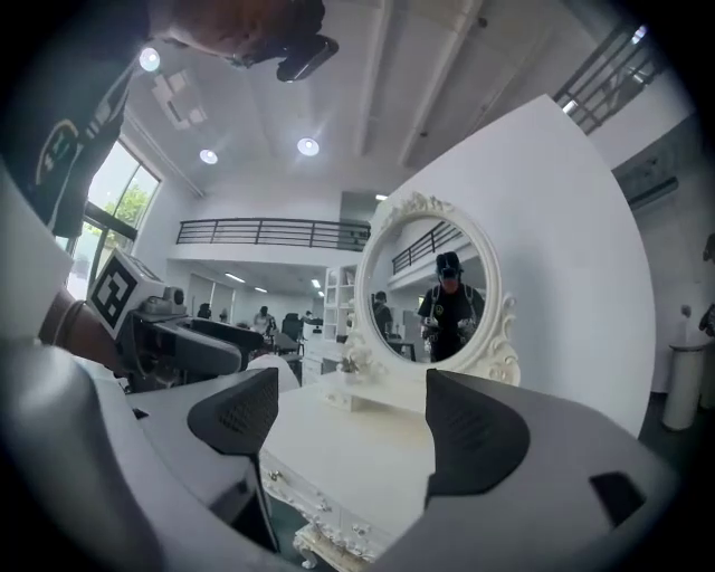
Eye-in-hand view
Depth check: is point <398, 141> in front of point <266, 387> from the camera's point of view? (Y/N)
N.

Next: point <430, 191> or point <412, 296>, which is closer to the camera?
Point <412, 296>.

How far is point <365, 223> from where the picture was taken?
4.43 metres.

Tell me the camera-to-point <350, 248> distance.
4.25 metres.

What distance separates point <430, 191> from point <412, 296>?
1.15 metres.

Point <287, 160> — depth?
4.12 metres.

